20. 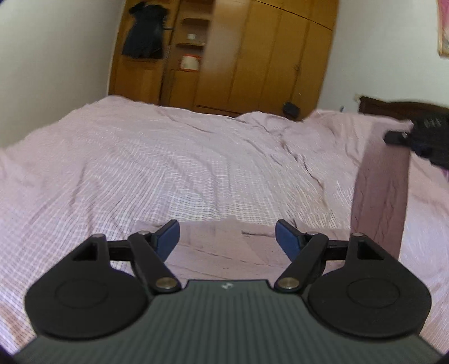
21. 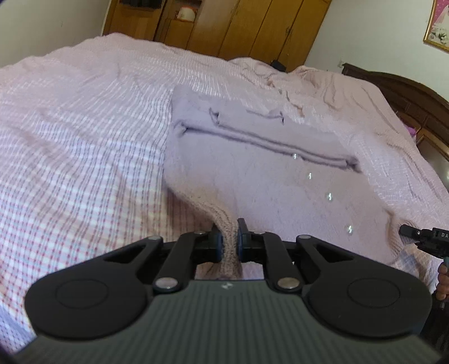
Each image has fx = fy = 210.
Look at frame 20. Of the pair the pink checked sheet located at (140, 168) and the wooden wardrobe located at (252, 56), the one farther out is the wooden wardrobe.
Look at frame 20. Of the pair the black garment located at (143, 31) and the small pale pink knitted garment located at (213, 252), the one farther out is the black garment.
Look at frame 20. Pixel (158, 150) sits two feet from the camera.
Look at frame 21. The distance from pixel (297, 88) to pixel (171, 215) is four feet.
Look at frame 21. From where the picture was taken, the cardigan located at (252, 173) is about one foot away.
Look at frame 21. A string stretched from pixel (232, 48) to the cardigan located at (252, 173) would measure nine feet.
